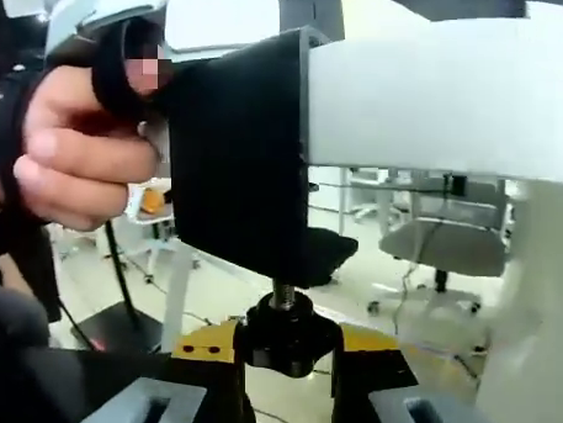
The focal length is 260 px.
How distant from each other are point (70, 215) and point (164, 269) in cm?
161.9

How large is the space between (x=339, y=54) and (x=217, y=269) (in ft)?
5.471

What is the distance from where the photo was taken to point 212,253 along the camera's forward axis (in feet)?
0.231

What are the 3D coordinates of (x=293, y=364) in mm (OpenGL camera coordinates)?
(4, -57, -85)

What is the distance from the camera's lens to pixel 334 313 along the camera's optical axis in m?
1.128

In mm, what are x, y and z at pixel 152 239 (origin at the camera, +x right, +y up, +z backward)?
(-834, -190, -1533)

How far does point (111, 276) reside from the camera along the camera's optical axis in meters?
1.377

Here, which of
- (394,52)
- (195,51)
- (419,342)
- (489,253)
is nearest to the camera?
(394,52)

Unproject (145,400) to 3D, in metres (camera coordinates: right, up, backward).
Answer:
(-0.036, -0.050, -0.048)

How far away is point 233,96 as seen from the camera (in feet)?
0.177

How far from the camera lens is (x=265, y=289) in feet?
4.507

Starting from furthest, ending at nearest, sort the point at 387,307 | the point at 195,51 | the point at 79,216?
1. the point at 387,307
2. the point at 79,216
3. the point at 195,51

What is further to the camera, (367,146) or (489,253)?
(489,253)

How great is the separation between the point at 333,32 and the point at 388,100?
1.80 inches

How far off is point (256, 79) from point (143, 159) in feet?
0.229

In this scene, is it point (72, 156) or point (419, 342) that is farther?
point (419, 342)

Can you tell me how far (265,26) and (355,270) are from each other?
5.273ft

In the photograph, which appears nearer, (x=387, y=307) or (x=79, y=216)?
(x=79, y=216)

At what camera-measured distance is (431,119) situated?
0.030m

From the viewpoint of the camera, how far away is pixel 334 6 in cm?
6.0

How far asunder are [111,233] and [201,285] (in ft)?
2.324

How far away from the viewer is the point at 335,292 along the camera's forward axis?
1305 mm

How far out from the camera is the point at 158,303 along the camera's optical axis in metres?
1.153
